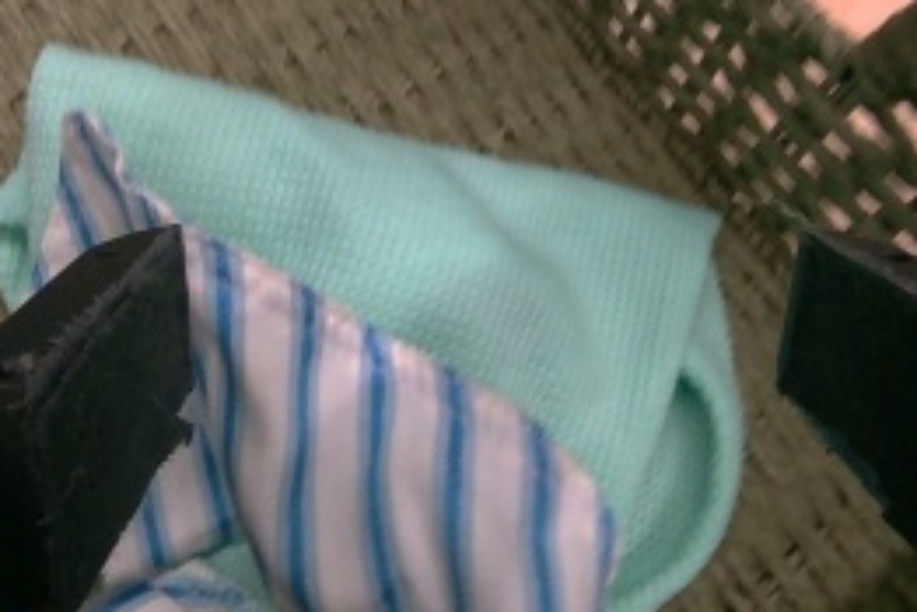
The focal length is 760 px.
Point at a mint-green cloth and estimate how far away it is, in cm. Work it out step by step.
Pixel: (432, 222)
Opposite edges: (32, 75), (741, 471)
Apparent span = √((741 − 32)² + (471 − 75)²) = 812 px
Actual span ≈ 17.6 cm
Distance from the camera = focal length × actual span / apparent span = 760 × 17.6 / 812 = 16.5 cm
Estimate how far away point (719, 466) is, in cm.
16.8
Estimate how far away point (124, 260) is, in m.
0.085
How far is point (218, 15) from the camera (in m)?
0.212
